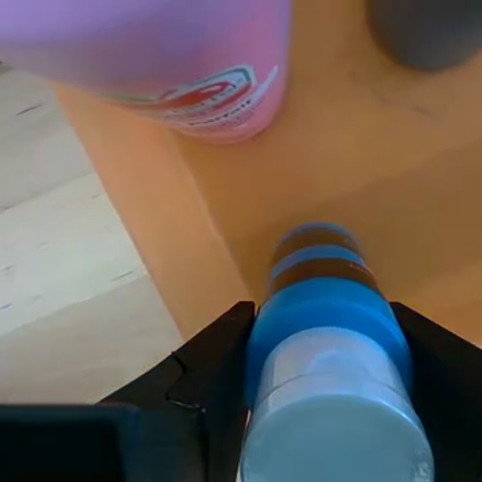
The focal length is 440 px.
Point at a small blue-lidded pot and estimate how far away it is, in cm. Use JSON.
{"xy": [326, 362], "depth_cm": 6.7}
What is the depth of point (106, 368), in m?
0.185
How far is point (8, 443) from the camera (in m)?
0.035
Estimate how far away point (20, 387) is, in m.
0.187
